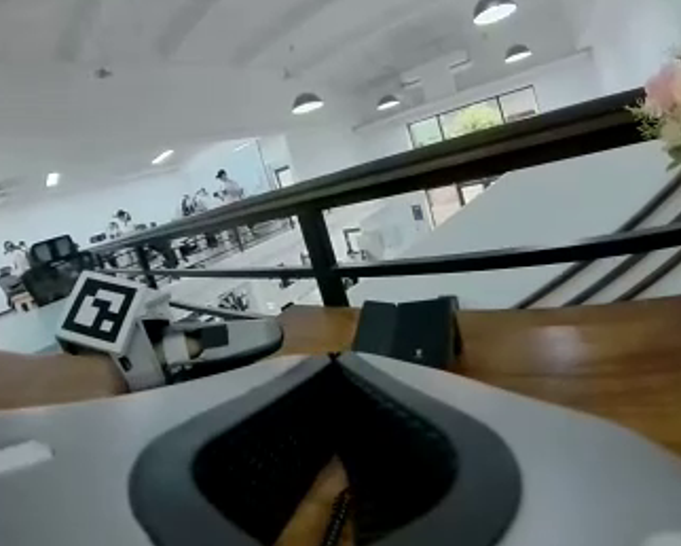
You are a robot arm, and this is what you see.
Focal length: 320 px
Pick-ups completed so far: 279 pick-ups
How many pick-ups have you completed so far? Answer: I have completed 279 pick-ups so far.
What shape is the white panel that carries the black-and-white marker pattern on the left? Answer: The panel carrying the marker is roughly square.
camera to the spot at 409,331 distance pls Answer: about 15.8 inches
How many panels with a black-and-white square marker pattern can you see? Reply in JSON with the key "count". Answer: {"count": 1}
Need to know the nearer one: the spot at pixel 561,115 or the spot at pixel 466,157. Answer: the spot at pixel 561,115
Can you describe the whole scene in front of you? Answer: I'm looking across a brown wooden surface beside a dark railing, with a dark folded object standing on the wood and my view tilted. Beyond the railing is a large, bright room with white walls, hanging lamps, windows and some people in the distance. Pink flowers show at the right edge, and a gripper's dark jaws fill the bottom of the view.
